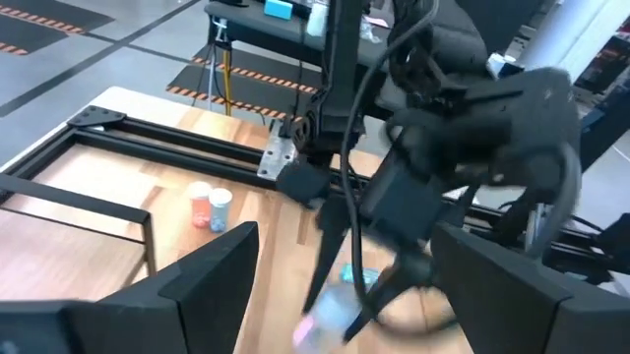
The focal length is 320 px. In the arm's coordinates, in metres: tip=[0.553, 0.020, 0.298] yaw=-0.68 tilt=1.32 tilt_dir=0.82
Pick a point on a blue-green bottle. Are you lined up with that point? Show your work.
Blue-green bottle: pixel (220, 211)
Where the gripper would land if lowered vertically: below the image
Error right in the image: about -0.081 m
Error up in the image: about 0.230 m
Image right, in the arm's axes = (cos(yaw), sin(yaw)) = (cos(-0.68), sin(-0.68)) = (0.778, -0.629)
Image up, in the arm's axes = (-sin(yaw), cos(yaw)) = (0.629, 0.778)
Move = error right * image right + error up * image up = -0.081 * (0.778, -0.629) + 0.230 * (0.629, 0.778) = (0.082, 0.230) m
Target = tip + move = (0.553, 0.020) + (0.082, 0.230) = (0.635, 0.250) m
Length of the move = sqrt(0.082^2 + 0.230^2) = 0.244 m
Lined up (within 0.02 m)? 0.244 >= 0.02, so no
